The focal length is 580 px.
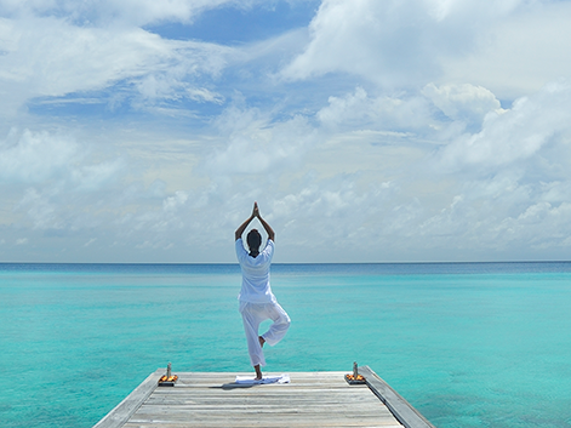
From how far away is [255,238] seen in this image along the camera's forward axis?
834 cm

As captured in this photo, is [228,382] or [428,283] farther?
[428,283]

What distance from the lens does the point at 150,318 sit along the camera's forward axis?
29.9 m

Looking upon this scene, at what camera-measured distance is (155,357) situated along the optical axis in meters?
18.6

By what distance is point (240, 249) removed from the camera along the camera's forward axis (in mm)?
8432

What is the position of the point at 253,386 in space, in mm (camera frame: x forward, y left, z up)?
(9073, 506, -2753)

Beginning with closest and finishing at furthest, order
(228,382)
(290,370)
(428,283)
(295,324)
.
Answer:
(228,382) → (290,370) → (295,324) → (428,283)

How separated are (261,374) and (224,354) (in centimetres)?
961

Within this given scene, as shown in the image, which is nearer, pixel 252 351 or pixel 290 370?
pixel 252 351

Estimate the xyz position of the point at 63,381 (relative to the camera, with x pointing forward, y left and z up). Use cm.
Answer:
(1493, 588, -446)

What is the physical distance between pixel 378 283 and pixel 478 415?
65265 mm

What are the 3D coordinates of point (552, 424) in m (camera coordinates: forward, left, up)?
(11.06, -5.04, -4.03)

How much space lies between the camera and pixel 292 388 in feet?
29.3

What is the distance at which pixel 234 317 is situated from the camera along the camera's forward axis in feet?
101

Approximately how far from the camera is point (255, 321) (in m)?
8.69

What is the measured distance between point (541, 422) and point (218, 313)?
23285 millimetres

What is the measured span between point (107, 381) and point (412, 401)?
790cm

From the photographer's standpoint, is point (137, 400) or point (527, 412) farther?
point (527, 412)

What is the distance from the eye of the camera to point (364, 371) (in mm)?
10067

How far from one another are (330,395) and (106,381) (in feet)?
28.6

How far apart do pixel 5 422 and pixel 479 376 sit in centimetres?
1189

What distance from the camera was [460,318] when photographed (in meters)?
30.6

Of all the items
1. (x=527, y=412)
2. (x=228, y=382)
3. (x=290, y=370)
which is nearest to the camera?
(x=228, y=382)
